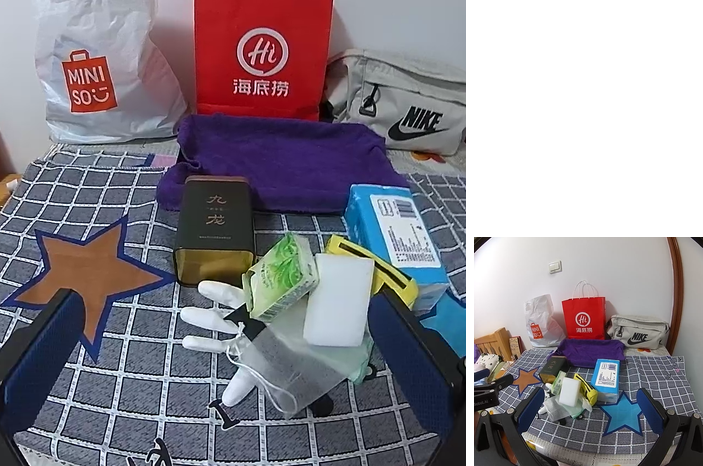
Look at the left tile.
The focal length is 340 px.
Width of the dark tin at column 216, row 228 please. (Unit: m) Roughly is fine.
0.08 m
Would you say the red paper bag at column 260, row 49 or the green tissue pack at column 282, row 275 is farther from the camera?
the red paper bag
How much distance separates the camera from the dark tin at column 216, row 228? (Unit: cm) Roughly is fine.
34 cm
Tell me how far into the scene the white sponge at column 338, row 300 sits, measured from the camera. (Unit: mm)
267 mm
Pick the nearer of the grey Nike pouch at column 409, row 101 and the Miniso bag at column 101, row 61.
the Miniso bag
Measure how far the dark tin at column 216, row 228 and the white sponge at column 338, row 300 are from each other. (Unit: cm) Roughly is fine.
14 cm
